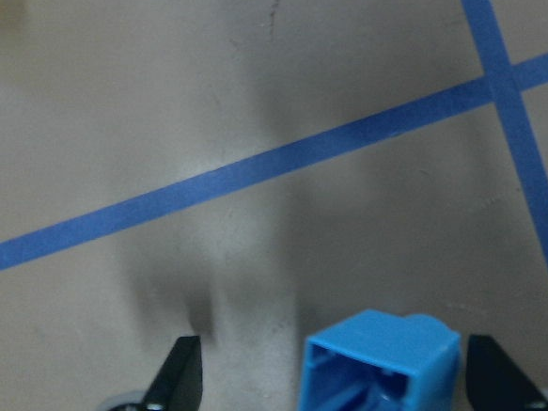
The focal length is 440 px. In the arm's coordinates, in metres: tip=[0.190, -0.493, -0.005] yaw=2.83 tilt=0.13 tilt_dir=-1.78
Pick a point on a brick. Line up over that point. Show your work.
Brick: pixel (380, 359)
Spot straight below the gripper: (337, 343)
Error right in the image ≈ 0.011 m
Error up in the image ≈ 0.005 m (as if seen from straight overhead; perspective puts the point's pixel below the landing spot)
Image right, in the arm's axes = (cos(yaw), sin(yaw)) = (cos(2.83), sin(2.83)) = (-0.952, 0.307)
Image up, in the arm's axes = (-sin(yaw), cos(yaw)) = (-0.307, -0.952)
Move = error right * image right + error up * image up = 0.011 * (-0.952, 0.307) + 0.005 * (-0.307, -0.952) = (-0.012, -0.001) m
Target = tip + move = (0.190, -0.493) + (-0.012, -0.001) = (0.178, -0.494) m
Length of the move = sqrt((-0.012)^2 + (-0.001)^2) = 0.012 m
Lined up before moving (within 0.02 m)? 0.012 < 0.02, so yes
